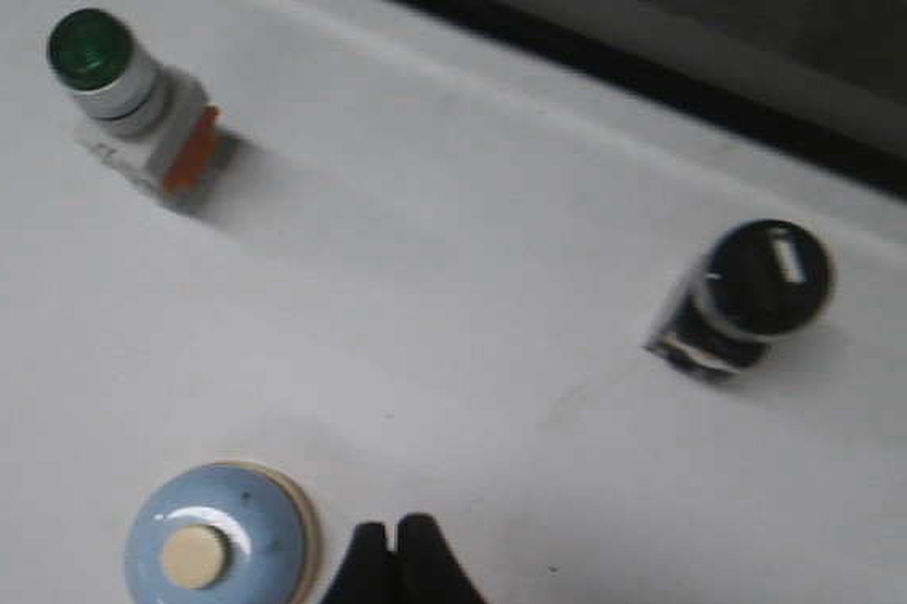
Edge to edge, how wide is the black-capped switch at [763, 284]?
approximately 3.0 cm
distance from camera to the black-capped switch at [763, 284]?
approximately 22.1 cm
